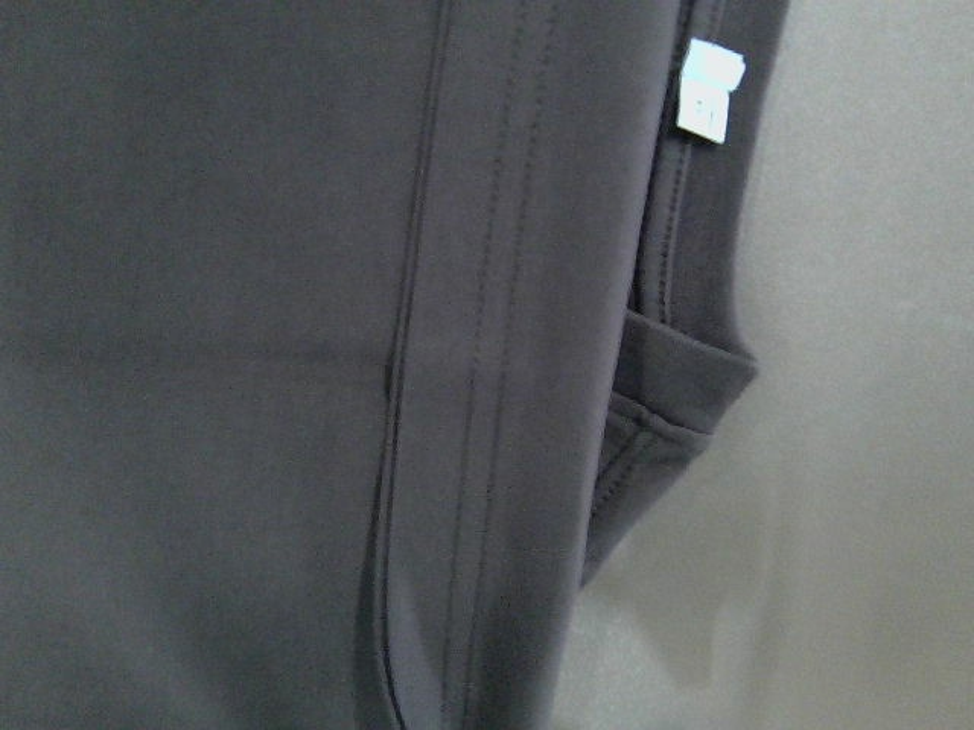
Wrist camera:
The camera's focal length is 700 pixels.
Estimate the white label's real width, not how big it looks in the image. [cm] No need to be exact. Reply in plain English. That'd be about 1 cm.
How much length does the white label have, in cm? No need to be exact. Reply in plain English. Probably 2 cm.
